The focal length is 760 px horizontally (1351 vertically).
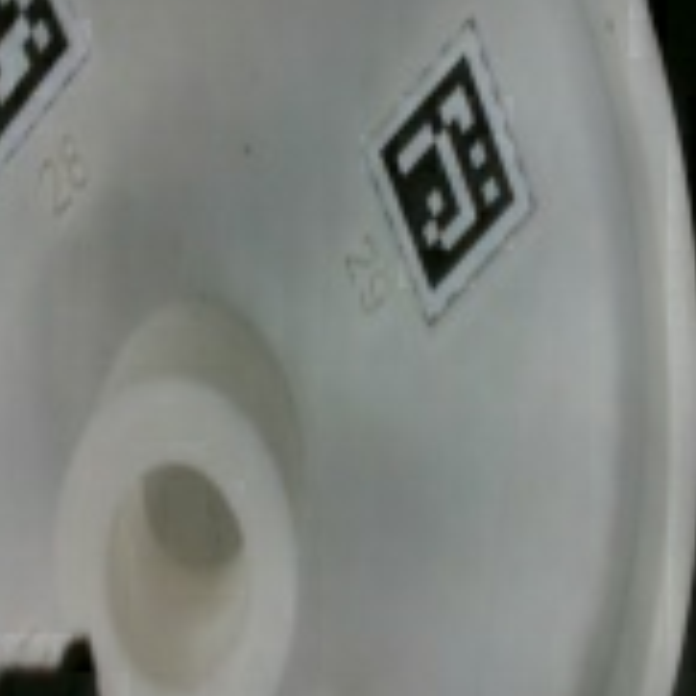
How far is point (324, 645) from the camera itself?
0.17 m

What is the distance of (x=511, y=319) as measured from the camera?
0.15m

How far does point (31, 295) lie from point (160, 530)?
0.04m

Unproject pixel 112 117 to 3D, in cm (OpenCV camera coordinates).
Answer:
(-4.5, -2.5, 14.7)

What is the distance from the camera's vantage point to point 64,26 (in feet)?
0.47

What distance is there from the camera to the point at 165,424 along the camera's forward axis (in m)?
0.13

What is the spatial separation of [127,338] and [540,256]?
0.08 metres

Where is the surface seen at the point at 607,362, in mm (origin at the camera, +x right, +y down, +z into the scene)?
(54, 2, 157)

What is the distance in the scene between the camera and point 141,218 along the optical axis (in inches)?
5.91

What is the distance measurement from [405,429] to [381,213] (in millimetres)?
27

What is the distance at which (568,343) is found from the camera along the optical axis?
0.514 ft

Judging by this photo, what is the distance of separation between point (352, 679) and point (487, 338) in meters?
0.05

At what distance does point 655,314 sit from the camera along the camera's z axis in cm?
14.8

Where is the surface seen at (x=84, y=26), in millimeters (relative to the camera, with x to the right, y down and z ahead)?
(-50, -34, 144)

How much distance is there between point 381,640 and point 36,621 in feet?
0.24

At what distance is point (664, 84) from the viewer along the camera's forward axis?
134 millimetres

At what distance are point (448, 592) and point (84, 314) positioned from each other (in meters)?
0.08

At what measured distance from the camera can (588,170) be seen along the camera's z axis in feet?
0.49
